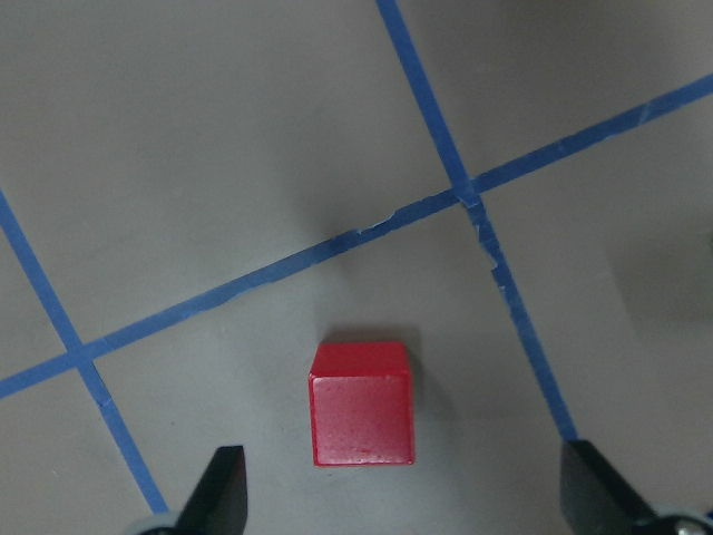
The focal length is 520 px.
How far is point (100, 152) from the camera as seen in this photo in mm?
279

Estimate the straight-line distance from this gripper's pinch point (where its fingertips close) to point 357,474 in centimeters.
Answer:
15.7

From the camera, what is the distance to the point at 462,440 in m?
0.299

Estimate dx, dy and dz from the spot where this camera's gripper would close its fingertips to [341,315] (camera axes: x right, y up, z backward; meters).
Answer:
(-0.023, 0.031, -0.130)

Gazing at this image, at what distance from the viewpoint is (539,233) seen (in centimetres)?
28.1

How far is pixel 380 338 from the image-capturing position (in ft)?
0.956

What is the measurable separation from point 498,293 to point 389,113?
0.377 feet

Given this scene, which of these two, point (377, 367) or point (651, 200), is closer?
point (377, 367)

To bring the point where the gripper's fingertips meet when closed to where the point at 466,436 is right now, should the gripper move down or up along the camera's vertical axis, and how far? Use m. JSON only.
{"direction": "down", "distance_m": 0.039}

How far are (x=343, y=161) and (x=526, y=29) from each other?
4.57 inches

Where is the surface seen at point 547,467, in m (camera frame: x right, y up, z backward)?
(0.109, -0.115, -0.300)

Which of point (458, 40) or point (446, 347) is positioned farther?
point (446, 347)

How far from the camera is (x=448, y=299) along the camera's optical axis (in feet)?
0.943

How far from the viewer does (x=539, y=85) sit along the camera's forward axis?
0.889 ft

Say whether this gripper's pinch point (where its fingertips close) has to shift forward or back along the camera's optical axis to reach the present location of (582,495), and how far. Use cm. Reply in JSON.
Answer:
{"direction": "back", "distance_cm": 2.9}

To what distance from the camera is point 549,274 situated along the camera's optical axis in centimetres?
28.5

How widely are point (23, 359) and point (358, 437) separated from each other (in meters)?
0.200

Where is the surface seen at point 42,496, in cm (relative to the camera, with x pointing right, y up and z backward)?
(-18.9, -13.6, -30.7)

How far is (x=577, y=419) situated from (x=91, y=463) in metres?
0.284

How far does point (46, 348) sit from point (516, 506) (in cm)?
28.7

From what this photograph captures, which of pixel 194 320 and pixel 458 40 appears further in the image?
pixel 194 320

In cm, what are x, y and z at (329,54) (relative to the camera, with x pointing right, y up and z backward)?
(-1.6, 11.3, -27.1)

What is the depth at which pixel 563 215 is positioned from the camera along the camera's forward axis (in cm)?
28.0

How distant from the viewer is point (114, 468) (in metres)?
0.304

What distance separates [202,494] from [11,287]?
0.775ft
